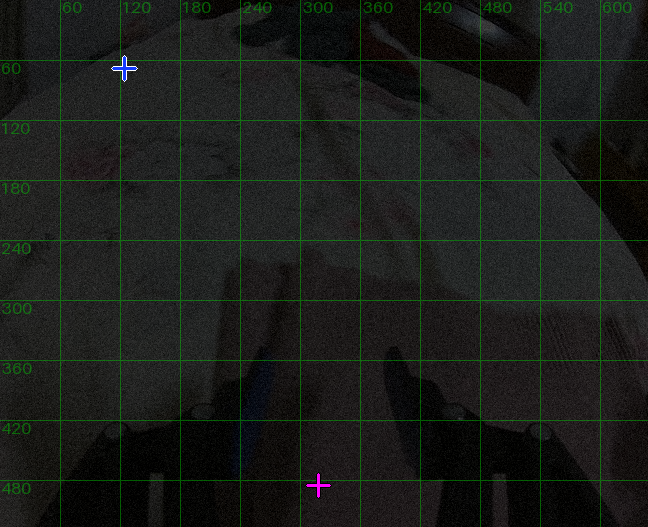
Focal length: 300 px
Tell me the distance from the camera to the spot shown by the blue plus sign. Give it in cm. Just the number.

48.9

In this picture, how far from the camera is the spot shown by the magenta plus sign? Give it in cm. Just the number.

13.2

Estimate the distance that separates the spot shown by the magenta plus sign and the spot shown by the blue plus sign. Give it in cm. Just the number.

83.3

